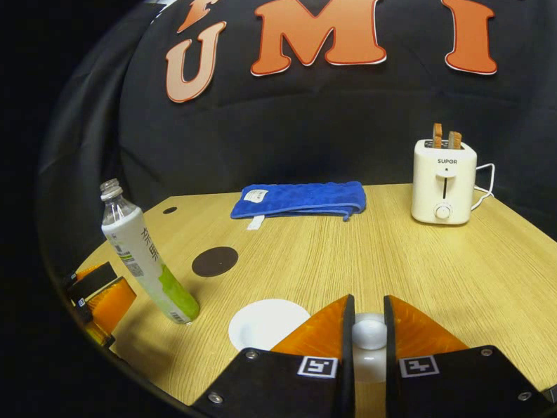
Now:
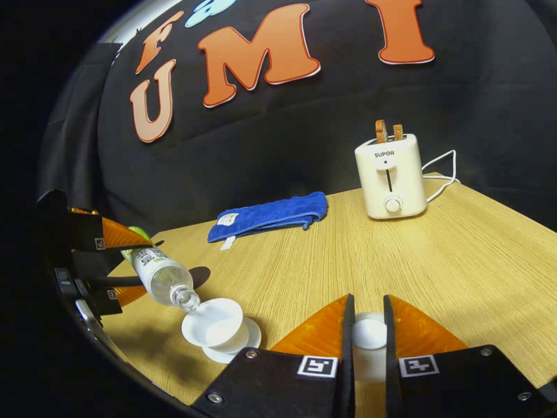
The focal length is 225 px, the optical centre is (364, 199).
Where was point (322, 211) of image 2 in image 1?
[362, 204]
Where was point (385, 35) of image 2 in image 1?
[455, 39]
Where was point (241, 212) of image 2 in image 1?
[272, 190]
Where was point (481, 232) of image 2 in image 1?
[519, 251]
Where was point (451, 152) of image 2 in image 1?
[489, 166]
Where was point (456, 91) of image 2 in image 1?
[508, 108]
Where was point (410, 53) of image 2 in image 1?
[475, 62]
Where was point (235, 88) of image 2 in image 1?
[290, 61]
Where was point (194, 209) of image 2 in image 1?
[215, 177]
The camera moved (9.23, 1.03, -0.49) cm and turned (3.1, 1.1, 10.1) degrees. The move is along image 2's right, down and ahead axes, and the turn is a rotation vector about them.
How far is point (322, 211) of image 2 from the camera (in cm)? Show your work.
In image 1: (362, 204)
Lens distortion: small
Without the rotation = (362, 204) rotated by (-3.1, -1.1, -10.1) degrees = (360, 217)
Disparity in x = 360 − 322 = 38 px
Pixels from centre = 360 − 364 = -4 px
Depth = (focal length × move right − pixels from centre × move ahead) ÷ disparity = (225 × 9.23 − (-4) × (-0.49)) ÷ 38 = (2076.75 − 1.96) ÷ 38 = 2074.79 ÷ 38 = 54.6 cm
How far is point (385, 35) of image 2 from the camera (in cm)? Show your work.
In image 1: (455, 39)
Lens distortion: too large to triangulate
Depth by eye ≈ 45.8 cm
